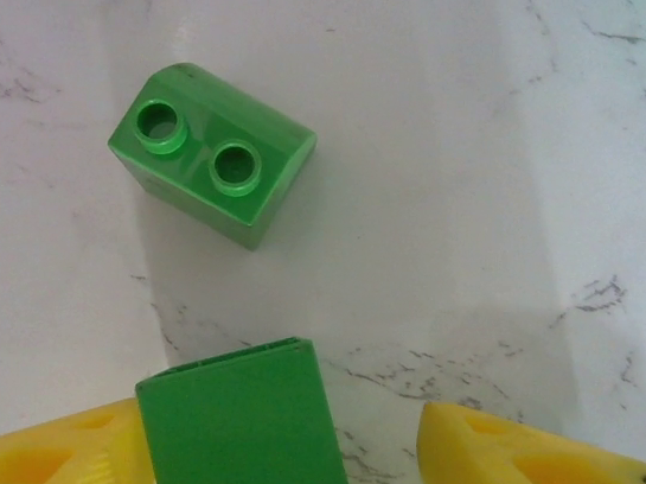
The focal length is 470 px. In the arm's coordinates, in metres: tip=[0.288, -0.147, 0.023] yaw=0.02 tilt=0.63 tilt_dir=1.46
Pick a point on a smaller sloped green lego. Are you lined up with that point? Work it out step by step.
Smaller sloped green lego: pixel (212, 154)
Spot straight below the gripper: (288, 423)
Error right in the image ≈ -0.015 m
Error up in the image ≈ 0.050 m
Image right, in the arm's axes = (cos(yaw), sin(yaw)) = (cos(0.02), sin(0.02)) = (1.000, 0.020)
Image up, in the arm's axes = (-sin(yaw), cos(yaw)) = (-0.020, 1.000)
Move = error right × image right + error up × image up = -0.015 × (1.000, 0.020) + 0.050 × (-0.020, 1.000) = (-0.016, 0.050) m
Goal = tip + move = (0.288, -0.147) + (-0.016, 0.050) = (0.272, -0.097) m
Distance to move = √((-0.016)² + 0.050²) = 0.052 m
Lined up (within 0.02 m)? 0.052 ≥ 0.02, so no
